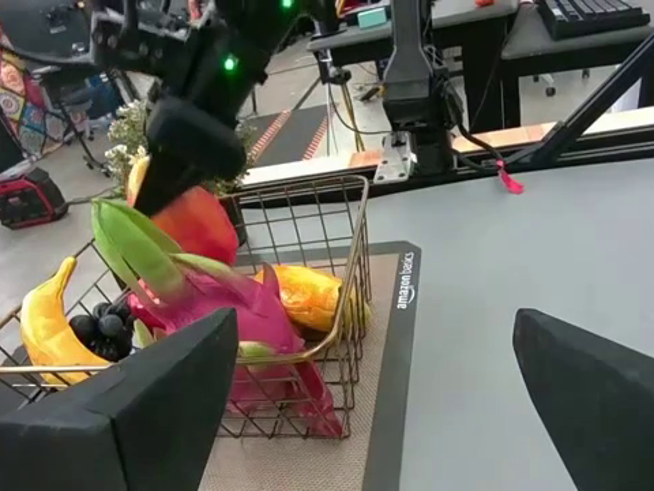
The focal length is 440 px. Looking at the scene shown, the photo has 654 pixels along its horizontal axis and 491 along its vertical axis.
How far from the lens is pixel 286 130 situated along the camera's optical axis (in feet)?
11.551

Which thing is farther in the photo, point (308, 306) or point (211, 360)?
point (308, 306)

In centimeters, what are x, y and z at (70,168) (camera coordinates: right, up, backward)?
(-250.9, 75.2, -435.0)

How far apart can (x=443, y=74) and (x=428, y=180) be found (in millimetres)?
138

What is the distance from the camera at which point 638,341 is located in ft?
1.074

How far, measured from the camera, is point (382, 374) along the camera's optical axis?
1.206 ft

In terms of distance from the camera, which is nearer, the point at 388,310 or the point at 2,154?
the point at 388,310

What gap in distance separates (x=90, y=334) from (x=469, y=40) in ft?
2.825

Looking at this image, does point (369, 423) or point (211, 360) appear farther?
point (369, 423)

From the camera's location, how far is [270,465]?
1.065 feet

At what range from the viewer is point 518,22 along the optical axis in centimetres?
100.1

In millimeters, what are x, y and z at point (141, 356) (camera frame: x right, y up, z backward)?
(-33, -20, -79)

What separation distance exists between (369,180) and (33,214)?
351.3 cm

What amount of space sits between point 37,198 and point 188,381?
12.503ft

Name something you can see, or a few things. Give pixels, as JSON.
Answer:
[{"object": "pink dragon fruit", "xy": [244, 307]}]

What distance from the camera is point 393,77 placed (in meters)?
0.537

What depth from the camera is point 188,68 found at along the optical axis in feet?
1.019

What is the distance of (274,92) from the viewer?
14.707 feet
